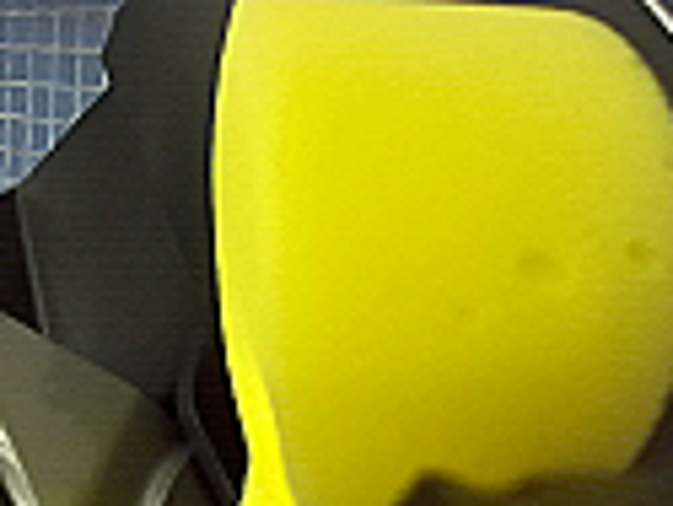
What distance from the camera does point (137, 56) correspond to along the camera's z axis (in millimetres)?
276

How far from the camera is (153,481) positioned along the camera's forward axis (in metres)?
0.190

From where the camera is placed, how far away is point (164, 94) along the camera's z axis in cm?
26.8

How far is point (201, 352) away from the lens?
0.721 ft

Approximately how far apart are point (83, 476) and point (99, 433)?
1.9 centimetres

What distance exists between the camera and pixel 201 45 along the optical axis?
0.255 metres

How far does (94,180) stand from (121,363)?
14.7cm

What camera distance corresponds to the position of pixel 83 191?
1.167 feet

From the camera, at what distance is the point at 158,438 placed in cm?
20.4

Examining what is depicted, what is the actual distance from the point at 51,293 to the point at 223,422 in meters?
0.237

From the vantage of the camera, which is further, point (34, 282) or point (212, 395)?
point (34, 282)

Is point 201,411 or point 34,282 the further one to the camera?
point 34,282

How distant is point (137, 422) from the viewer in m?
0.201

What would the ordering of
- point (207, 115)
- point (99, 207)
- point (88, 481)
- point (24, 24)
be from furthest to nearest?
point (24, 24), point (99, 207), point (207, 115), point (88, 481)

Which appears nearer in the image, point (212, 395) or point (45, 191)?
point (212, 395)

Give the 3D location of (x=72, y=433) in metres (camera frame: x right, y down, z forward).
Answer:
(-0.107, 0.074, 0.180)

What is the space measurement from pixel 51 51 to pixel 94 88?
0.109m

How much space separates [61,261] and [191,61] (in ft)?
0.672

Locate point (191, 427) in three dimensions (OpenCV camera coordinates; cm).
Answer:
(-6.4, 7.8, 20.1)

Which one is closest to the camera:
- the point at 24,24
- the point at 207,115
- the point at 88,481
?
the point at 88,481

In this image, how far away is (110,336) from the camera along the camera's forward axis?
314 millimetres

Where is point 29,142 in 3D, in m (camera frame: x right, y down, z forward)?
(-0.494, -0.179, 0.708)

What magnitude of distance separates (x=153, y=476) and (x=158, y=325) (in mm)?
117
